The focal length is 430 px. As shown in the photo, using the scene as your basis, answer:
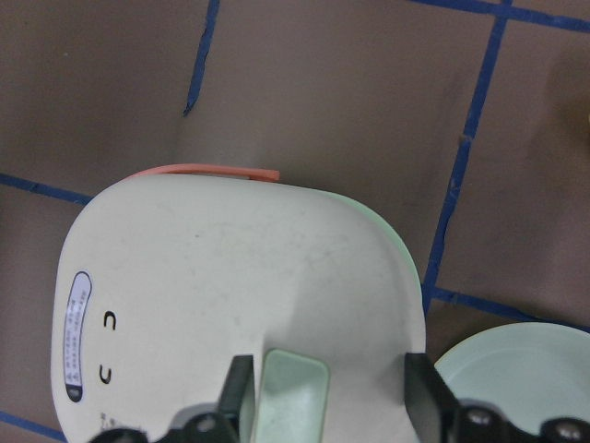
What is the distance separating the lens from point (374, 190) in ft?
1.21

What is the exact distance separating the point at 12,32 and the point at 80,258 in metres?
0.33

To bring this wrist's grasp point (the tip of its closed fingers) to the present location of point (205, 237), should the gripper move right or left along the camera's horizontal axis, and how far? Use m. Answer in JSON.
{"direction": "left", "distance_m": 0.054}

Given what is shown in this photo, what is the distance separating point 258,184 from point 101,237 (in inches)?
3.13

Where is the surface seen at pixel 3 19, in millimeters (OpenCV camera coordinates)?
(-287, -197, 414)

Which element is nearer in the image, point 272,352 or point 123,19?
point 272,352

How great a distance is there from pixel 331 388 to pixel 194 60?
0.32 metres

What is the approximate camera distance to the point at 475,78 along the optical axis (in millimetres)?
353

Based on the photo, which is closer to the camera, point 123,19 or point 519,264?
point 519,264

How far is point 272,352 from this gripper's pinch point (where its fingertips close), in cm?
3.7

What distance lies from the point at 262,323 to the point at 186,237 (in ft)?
0.17

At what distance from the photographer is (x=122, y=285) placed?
0.658 ft

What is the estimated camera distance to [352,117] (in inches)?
14.56

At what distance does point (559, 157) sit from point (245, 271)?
291 millimetres

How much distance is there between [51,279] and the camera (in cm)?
42.0

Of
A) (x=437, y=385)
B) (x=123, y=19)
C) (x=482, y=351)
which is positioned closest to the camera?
(x=437, y=385)

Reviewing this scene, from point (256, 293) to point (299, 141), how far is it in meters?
0.21

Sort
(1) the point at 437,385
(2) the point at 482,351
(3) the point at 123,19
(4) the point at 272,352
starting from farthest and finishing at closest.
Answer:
1. (3) the point at 123,19
2. (2) the point at 482,351
3. (4) the point at 272,352
4. (1) the point at 437,385

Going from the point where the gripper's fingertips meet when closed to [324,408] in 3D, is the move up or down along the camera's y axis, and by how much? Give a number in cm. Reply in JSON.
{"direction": "down", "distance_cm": 2.3}

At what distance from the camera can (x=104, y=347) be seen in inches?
8.04

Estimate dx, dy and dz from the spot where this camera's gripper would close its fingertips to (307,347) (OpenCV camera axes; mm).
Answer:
(-7, -2, 30)

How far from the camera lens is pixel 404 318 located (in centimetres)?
19.2

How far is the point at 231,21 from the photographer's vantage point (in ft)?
1.25

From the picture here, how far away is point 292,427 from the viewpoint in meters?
0.18

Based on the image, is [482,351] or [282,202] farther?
[482,351]

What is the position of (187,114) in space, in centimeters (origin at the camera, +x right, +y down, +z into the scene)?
(-10.0, -9.7, 39.1)

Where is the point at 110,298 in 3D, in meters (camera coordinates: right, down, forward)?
(-0.088, 0.036, 0.202)
